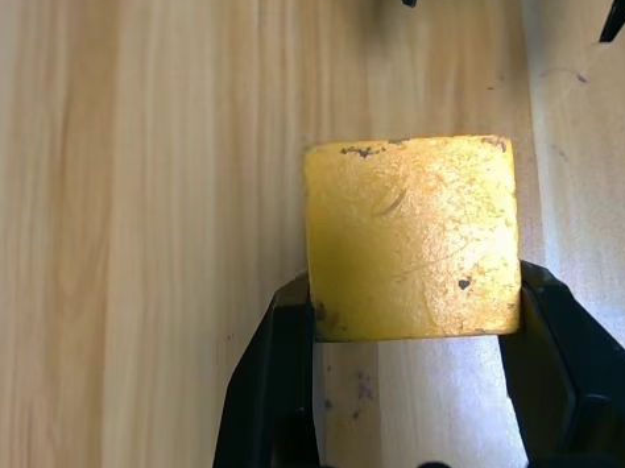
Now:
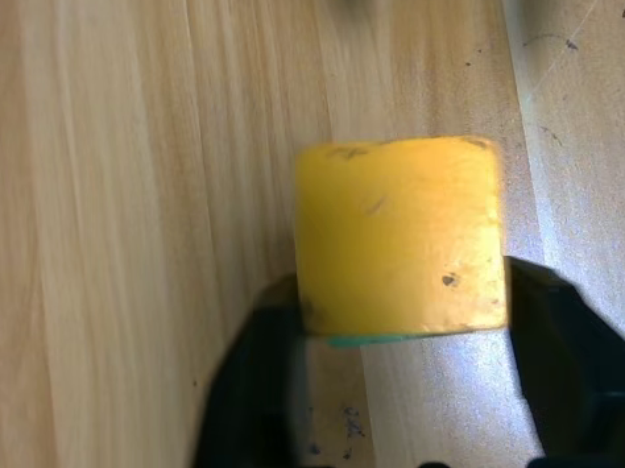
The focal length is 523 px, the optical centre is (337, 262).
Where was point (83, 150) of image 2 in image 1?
[157, 134]
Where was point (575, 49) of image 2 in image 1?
[585, 82]
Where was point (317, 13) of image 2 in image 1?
[366, 37]
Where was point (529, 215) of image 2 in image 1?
[534, 219]
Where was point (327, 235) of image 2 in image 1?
moved
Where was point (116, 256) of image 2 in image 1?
[174, 225]
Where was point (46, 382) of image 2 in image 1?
[102, 327]
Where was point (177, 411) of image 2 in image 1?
[211, 363]
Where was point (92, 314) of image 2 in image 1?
[148, 272]
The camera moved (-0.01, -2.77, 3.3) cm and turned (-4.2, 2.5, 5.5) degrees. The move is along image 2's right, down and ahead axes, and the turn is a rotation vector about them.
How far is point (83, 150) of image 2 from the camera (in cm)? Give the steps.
Same point in image 1: (157, 134)
Lens distortion: small
With the camera's turn undone = (157, 134) rotated by (4.2, -2.5, -5.5) degrees = (113, 110)
Parallax in y = 110 − 150 = -40 px
Pixels from centre = 110 − 262 = -152 px
Depth = (focal length × move down − pixels from centre × move ahead) / parallax = (523 × (-2.77) − (-152) × 3.3) / (-40) = (-1448.71 − (-501.6)) / (-40) = -947.11 / (-40) = 23.7 cm
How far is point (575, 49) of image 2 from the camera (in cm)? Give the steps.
Same point in image 1: (585, 82)
Lens distortion: small
With the camera's turn undone = (585, 82) rotated by (4.2, -2.5, -5.5) degrees = (544, 19)
Parallax in x = 544 − 575 = -31 px
Pixels from centre = 544 − 337 = 207 px
Depth = (focal length × move right − pixels from centre × move ahead) / parallax = (523 × (-0.01) − 207 × 3.3) / (-31) = (-5.23 − 683.1) / (-31) = -688.33 / (-31) = 22.2 cm
